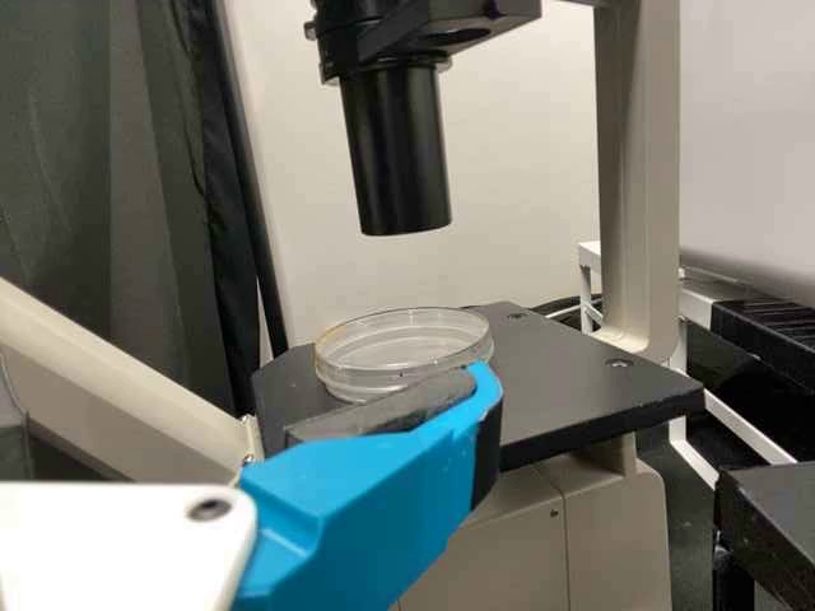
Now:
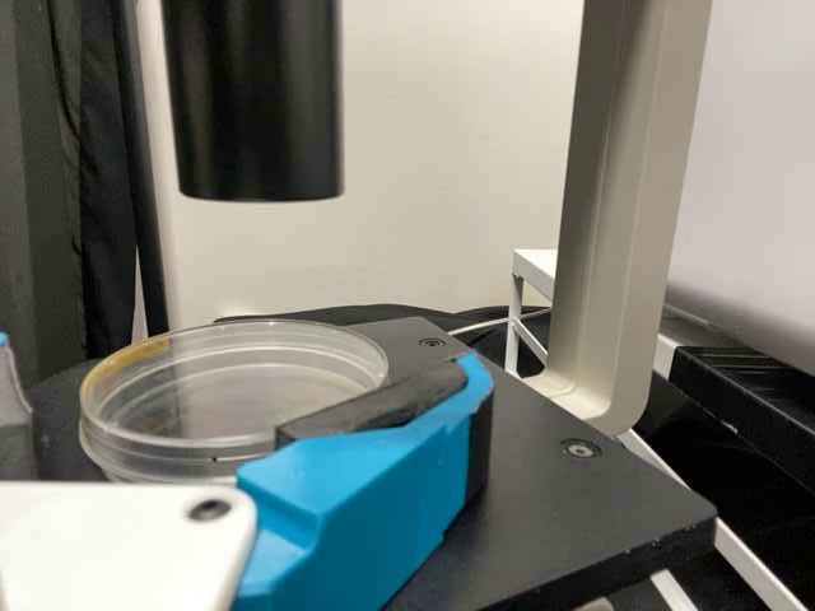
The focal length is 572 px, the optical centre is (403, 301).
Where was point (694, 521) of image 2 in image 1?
[686, 390]
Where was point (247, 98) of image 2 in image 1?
[398, 179]
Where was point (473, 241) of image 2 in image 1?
[543, 239]
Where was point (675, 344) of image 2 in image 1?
[712, 301]
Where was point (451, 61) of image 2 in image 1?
[504, 84]
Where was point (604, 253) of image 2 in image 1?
[630, 236]
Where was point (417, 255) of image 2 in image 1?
[493, 258]
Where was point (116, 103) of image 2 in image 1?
[231, 165]
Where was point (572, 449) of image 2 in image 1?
[613, 365]
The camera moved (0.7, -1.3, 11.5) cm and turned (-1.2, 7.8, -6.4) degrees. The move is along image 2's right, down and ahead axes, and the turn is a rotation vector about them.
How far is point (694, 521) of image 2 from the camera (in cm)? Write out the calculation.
Same point in image 1: (686, 390)
Lens distortion: small
Corrected for the turn = (686, 390) rotated by (1.2, -7.8, 6.4) degrees = (584, 398)
Shift in y = 398 - 521 = -123 px
Pixels from centre = 398 - 301 = 97 px
Depth = (focal length · move down - pixels from centre · move ahead) / shift = (572 · (-1.3) - 97 · 11.5) / (-123) = (-743.6 - 1115.5) / (-123) = -1859.1 / (-123) = 15.1 cm
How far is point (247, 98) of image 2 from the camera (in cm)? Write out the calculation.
Same point in image 1: (398, 179)
Lens distortion: small
Corrected for the turn = (398, 179) rotated by (1.2, -7.8, 6.4) degrees = (334, 161)
Shift in x = 334 - 247 = 87 px
Pixels from centre = 334 - 403 = -69 px
Depth = (focal length · move right - pixels from centre · move ahead) / shift = (572 · 0.7 - (-69) · 11.5) / 87 = (400.4 - (-793.5)) / 87 = 1193.9 / 87 = 13.7 cm
